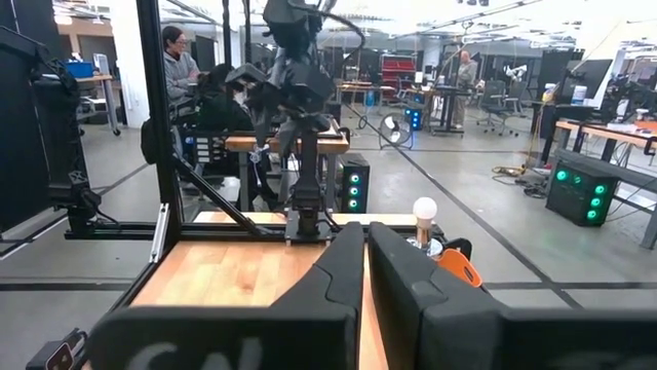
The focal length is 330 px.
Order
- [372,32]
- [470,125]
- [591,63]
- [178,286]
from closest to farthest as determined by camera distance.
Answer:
[178,286], [591,63], [372,32], [470,125]

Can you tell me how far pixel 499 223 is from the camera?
10.380 feet

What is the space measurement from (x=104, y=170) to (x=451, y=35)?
521.2cm

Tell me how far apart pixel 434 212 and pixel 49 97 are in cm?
94.0

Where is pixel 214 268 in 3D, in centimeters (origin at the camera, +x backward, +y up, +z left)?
(-77.9, -19.9, 26.0)

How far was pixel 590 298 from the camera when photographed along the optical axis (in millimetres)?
2104

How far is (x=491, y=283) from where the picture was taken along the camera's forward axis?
2241 mm

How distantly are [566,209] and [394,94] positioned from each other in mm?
3020

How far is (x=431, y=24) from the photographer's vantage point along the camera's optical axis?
4.898 m

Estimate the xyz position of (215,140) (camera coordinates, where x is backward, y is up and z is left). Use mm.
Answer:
(-2298, 304, 759)

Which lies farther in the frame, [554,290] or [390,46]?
[390,46]

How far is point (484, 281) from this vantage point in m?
2.264

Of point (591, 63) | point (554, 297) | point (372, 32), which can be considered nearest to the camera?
point (554, 297)

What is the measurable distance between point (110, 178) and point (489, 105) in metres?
5.533

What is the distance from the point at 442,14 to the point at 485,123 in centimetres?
214.7

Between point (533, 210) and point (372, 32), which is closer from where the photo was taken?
point (533, 210)

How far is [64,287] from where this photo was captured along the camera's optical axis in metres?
2.038

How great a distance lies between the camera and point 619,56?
10.790 feet

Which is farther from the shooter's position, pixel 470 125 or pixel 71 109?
pixel 470 125

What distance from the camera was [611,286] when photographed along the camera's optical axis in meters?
2.244

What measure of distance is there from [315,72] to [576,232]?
347.7 cm

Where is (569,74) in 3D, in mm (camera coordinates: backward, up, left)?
(-3465, 1158, -2591)

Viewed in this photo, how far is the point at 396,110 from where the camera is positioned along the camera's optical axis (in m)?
5.583
